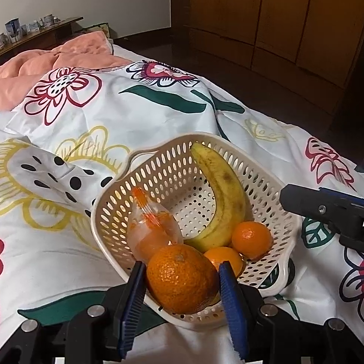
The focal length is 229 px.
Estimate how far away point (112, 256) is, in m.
0.181
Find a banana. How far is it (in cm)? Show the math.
Position in the image: (226, 190)
Edge pixels: (216, 247), (223, 157)
Apparent size = √((223 − 216)² + (247 − 157)²) = 90 px
Physical size ≈ 9.3 cm
Depth = focal length × physical size ÷ apparent size = 229 × 9.3 ÷ 90 = 23.7 cm
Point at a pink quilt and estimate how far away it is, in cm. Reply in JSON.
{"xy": [35, 68], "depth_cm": 63.2}
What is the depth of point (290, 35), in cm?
111.1
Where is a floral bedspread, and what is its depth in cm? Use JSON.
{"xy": [42, 227], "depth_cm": 16.3}
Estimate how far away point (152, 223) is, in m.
0.189
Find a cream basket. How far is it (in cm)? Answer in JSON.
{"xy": [273, 190], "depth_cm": 22.3}
